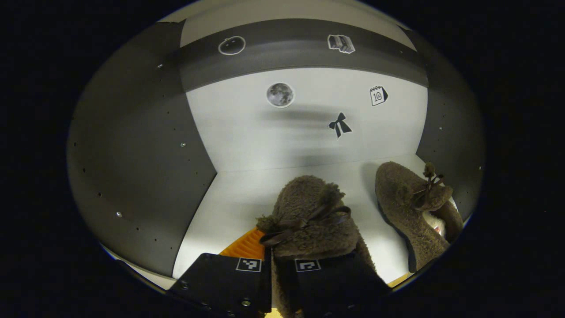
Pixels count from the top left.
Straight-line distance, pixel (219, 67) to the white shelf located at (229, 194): twenty-six centimetres.
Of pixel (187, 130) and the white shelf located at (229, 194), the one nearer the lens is pixel (187, 130).
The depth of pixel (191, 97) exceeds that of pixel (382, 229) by five centimetres.
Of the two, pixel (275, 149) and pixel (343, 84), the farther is pixel (275, 149).
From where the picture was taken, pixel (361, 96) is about twenty centimetres away.
